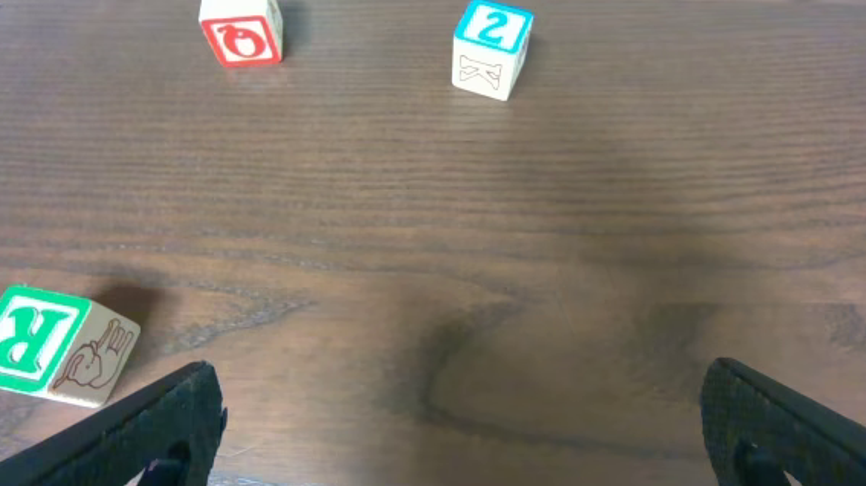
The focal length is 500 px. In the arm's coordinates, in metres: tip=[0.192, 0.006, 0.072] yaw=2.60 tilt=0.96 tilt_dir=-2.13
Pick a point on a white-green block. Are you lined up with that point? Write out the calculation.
White-green block: at (52, 344)
Spot straight below the gripper: (449, 445)
Gap right in the image: about -0.122 m
Gap up in the image: about 0.024 m
Image right, in the arm's axes = (cos(yaw), sin(yaw)) = (cos(2.60), sin(2.60)) = (-0.857, 0.516)
Image up, in the arm's axes = (-sin(yaw), cos(yaw)) = (-0.516, -0.857)
Move = gap right * image right + gap up * image up = -0.122 * (-0.857, 0.516) + 0.024 * (-0.516, -0.857) = (0.092, -0.084) m
Target = tip + move = (0.192, 0.006) + (0.092, -0.084) = (0.284, -0.078) m
Length of the move = sqrt(0.092^2 + (-0.084)^2) = 0.125 m
Lined up (within 0.02 m)? 0.125 >= 0.02, so no
